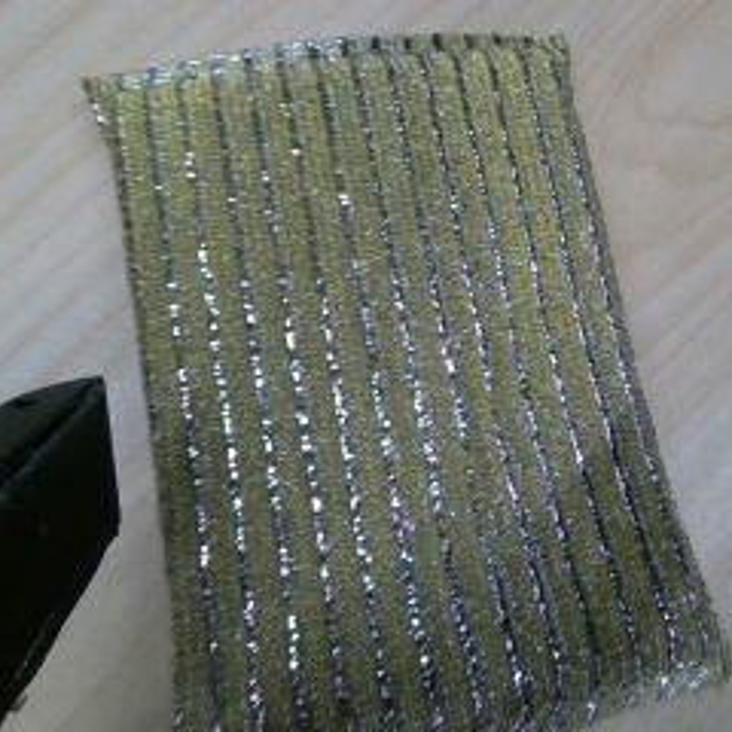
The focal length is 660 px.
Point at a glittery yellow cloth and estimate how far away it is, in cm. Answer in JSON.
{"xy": [434, 571], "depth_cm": 11.0}
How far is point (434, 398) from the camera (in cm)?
11.6
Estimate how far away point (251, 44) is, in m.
0.136
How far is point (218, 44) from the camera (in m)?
0.136
